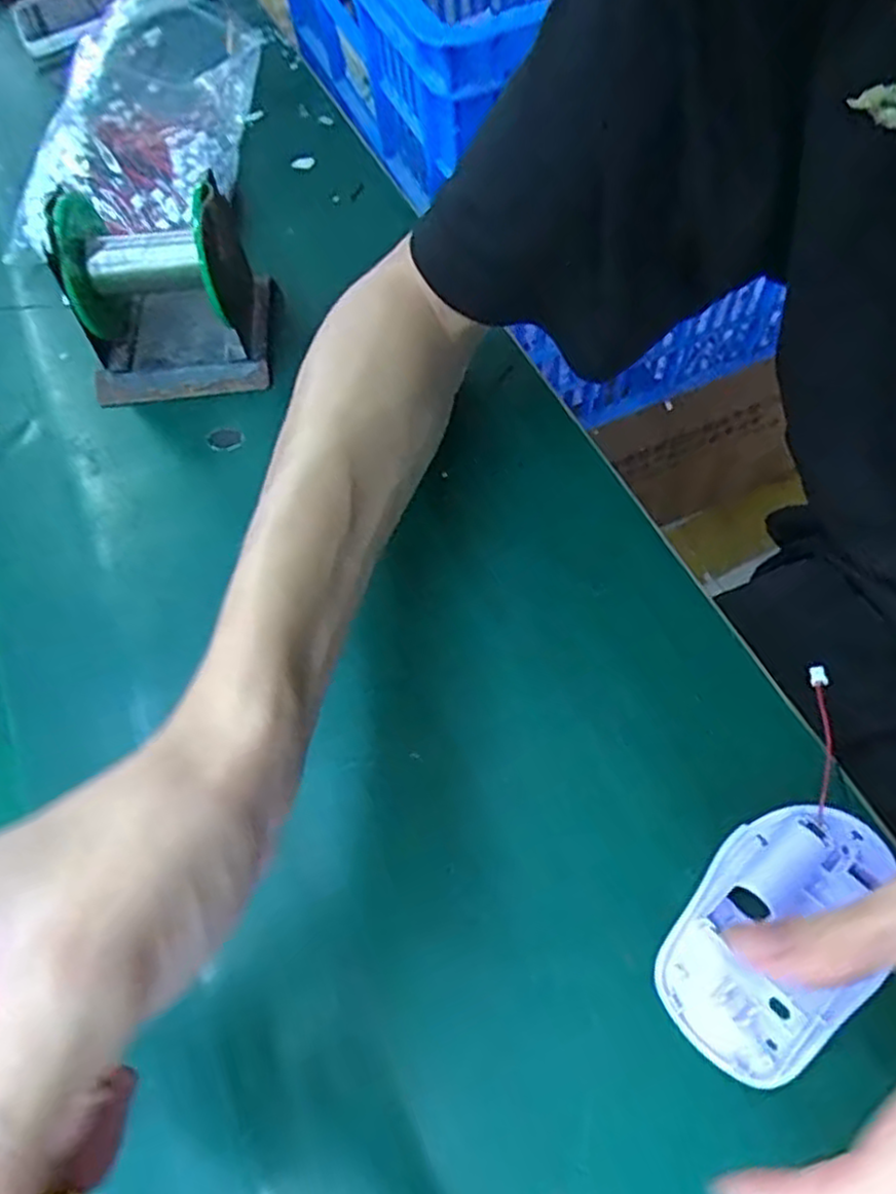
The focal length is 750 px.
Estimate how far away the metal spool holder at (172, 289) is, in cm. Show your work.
Edges: (207, 172), (207, 396)
True size ≈ 11.9 cm
Size in the image = 396 - 172 = 224 px
Depth = focal length * true size / size in the image = 750 * 11.9 / 224 = 39.8 cm
